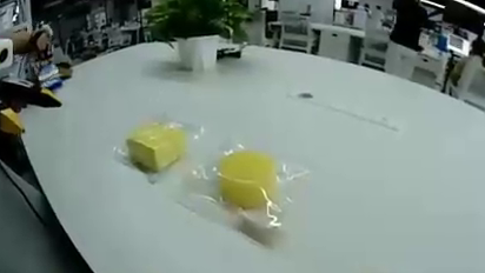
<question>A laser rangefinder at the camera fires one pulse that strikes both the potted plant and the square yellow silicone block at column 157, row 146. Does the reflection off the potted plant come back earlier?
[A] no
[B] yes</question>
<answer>[A]</answer>
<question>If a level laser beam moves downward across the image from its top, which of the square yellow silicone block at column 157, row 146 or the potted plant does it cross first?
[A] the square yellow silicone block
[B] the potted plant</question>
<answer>[B]</answer>
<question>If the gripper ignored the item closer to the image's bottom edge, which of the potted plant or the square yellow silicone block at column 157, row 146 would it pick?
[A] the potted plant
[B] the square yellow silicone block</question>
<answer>[A]</answer>
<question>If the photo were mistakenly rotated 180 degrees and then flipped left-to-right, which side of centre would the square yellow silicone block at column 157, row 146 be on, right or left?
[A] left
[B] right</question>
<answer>[A]</answer>
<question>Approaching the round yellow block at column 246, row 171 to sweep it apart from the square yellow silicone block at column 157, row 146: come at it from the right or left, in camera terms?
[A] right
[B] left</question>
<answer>[B]</answer>
